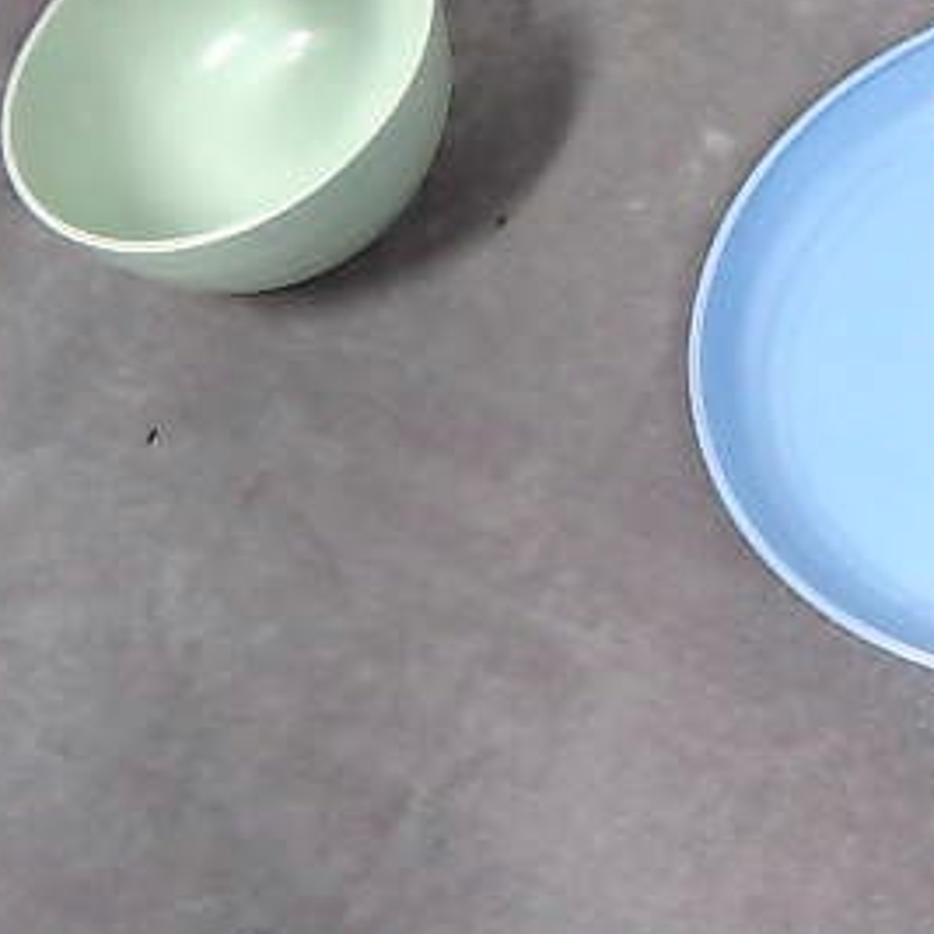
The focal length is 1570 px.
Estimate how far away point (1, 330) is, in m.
0.507
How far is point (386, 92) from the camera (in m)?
0.491
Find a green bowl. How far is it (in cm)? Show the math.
Position in the image: (225, 106)
Opposite edges: (3, 135), (445, 46)
Size in the image = √((445 − 3)² + (135 − 46)²) = 451 px
True size ≈ 13.4 cm
Depth = focal length × true size / size in the image = 1570 × 13.4 / 451 = 46.6 cm
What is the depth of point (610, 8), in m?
0.498
